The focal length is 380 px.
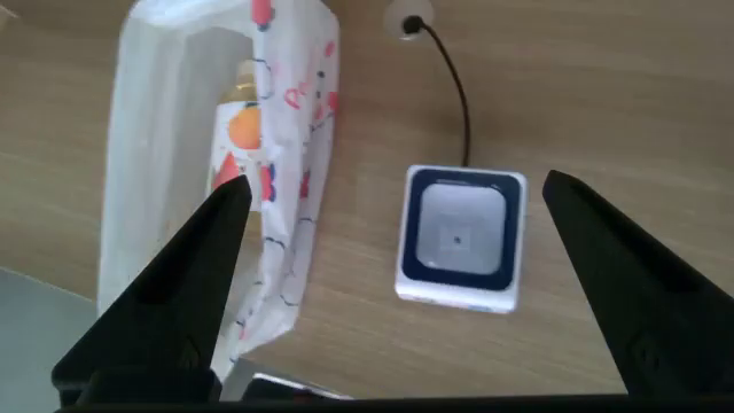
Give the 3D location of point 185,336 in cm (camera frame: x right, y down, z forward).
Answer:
(-3.8, 2.7, 7.8)

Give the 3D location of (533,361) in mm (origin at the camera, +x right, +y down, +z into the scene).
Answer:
(143, 134, 321)

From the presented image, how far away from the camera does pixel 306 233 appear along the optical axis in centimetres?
37.4

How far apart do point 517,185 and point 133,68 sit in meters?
0.34

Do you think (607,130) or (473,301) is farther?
(607,130)

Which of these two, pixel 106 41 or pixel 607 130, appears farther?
pixel 106 41

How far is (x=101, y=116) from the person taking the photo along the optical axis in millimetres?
457

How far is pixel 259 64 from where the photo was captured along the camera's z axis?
0.29 m

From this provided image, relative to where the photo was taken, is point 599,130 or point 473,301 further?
point 599,130

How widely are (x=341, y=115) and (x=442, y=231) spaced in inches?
7.27

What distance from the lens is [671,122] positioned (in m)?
0.35

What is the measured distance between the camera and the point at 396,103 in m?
0.40

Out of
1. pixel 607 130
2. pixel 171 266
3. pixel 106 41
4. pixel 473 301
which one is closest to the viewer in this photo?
pixel 171 266

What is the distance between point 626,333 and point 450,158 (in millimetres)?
299

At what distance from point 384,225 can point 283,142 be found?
0.414 feet

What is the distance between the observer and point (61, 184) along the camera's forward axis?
0.44m

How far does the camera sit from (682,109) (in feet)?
1.15

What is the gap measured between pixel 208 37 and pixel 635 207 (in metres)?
0.45

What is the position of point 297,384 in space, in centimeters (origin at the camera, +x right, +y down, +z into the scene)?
(-6.4, 16.5, 34.6)

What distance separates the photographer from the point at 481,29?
1.318ft

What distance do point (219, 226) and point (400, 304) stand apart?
27.3 cm

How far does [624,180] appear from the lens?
34.5 centimetres

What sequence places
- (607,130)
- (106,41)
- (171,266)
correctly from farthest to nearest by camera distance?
(106,41), (607,130), (171,266)
